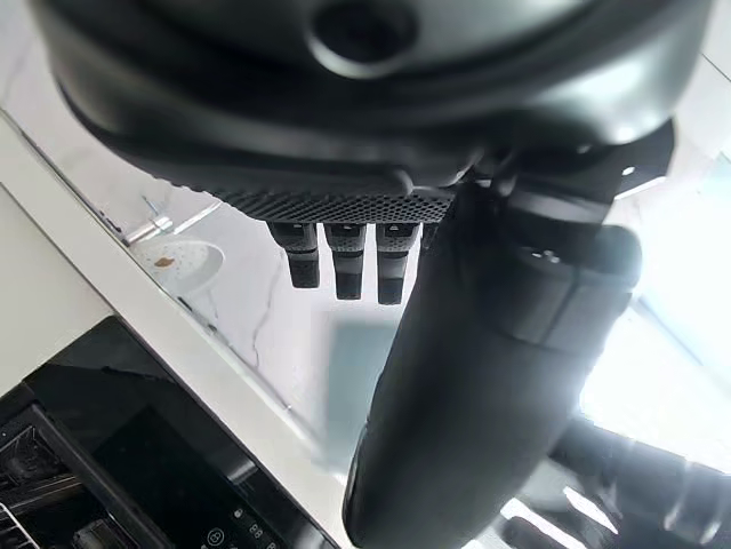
more distant: the surface at (426,106) or the surface at (272,413)	surface at (272,413)
estimated depth of the surface at (425,499) (inches)	3.3
point-to-point distance the surface at (272,413)–the surface at (521,127) (inches)	13.4
the surface at (292,243) z-depth (inches)	4.8
the surface at (521,127) distance from lens (inches)	2.1
